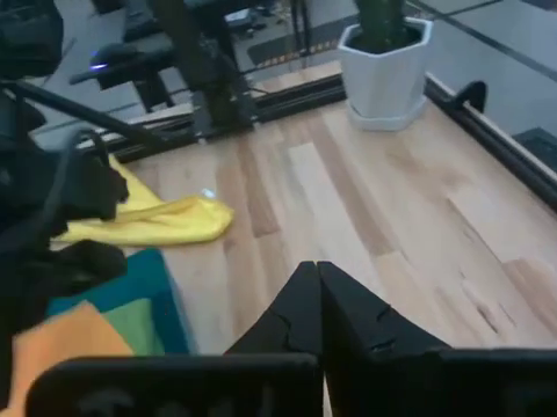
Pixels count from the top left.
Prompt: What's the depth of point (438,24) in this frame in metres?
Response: About 2.805 m.

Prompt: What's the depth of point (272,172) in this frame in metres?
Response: About 0.614 m.

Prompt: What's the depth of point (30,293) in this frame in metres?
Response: About 0.217 m.

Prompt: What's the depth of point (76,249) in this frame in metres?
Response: About 0.260 m.

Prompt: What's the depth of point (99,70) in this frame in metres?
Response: About 0.933 m.

